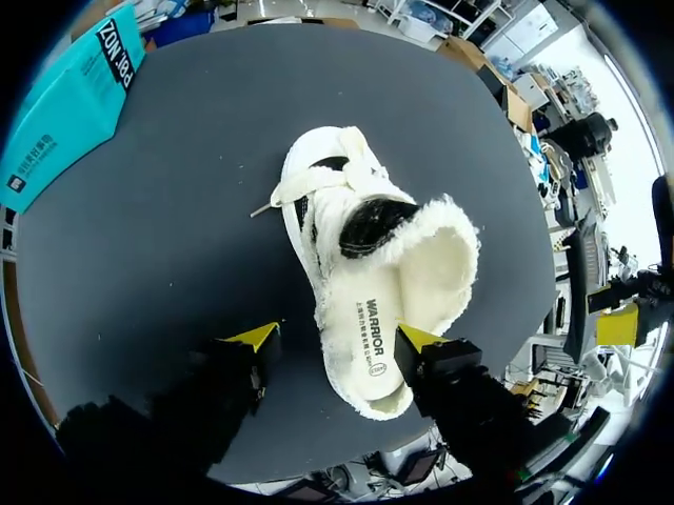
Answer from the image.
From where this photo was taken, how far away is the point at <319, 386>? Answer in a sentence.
The point at <319, 386> sits about 18.1 cm away.
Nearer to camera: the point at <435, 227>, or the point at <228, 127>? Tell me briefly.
The point at <435, 227>, I think.
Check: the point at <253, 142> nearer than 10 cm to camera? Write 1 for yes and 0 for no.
0
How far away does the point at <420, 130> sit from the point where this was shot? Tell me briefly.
Maybe 26.3 cm.
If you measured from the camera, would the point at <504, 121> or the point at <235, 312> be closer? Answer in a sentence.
Pretty sure it's the point at <235, 312>.
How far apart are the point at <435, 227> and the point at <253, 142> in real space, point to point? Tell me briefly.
Close to 20.1 cm.
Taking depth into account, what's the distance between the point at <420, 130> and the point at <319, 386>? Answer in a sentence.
It comes to 33.2 cm.
